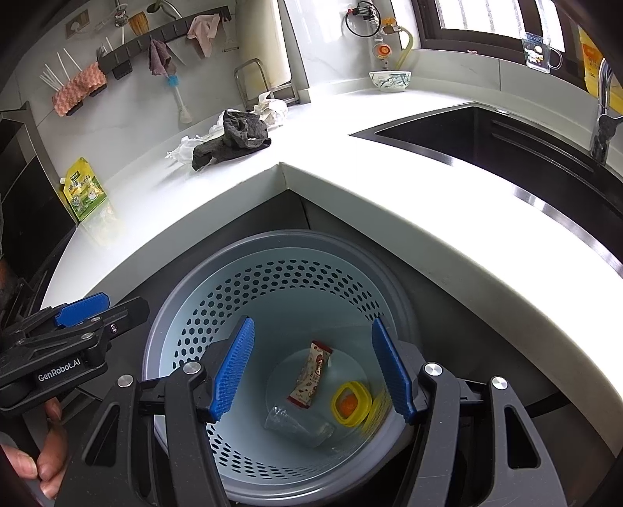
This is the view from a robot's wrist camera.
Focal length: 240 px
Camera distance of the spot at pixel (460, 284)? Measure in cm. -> 12.5
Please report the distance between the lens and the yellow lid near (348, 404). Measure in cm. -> 33.5
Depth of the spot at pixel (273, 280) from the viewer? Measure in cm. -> 30.9
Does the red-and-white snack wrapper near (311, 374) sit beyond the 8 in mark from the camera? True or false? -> true
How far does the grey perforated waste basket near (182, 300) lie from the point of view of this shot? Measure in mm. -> 249
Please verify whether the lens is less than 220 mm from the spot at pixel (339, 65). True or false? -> false
